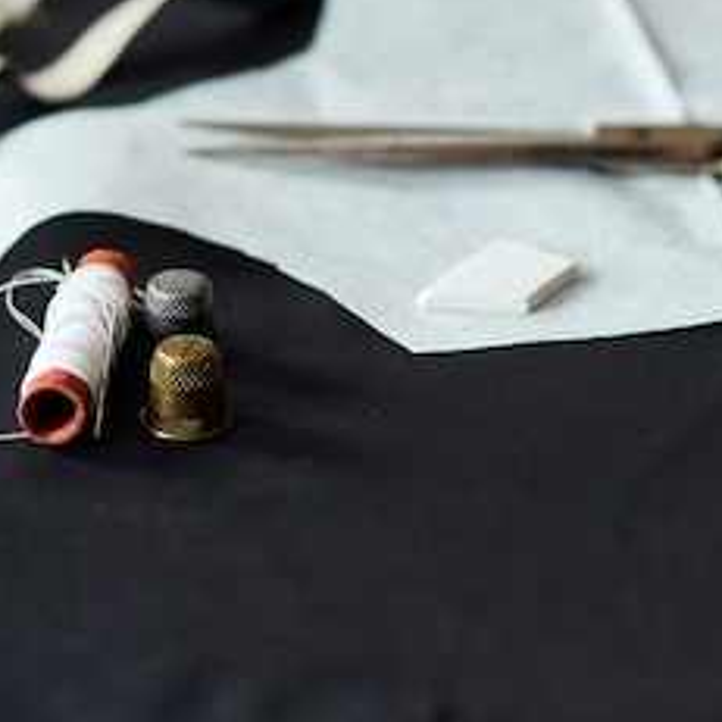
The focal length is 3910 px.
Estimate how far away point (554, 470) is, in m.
0.80
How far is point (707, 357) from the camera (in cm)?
84.1
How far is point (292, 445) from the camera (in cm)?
80.9
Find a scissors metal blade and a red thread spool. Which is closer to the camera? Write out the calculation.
Scissors metal blade: at (476, 145), depth ≈ 91.9 cm
Red thread spool: at (64, 386), depth ≈ 80.6 cm
Compare the depths: 80.6 < 91.9
Answer: red thread spool
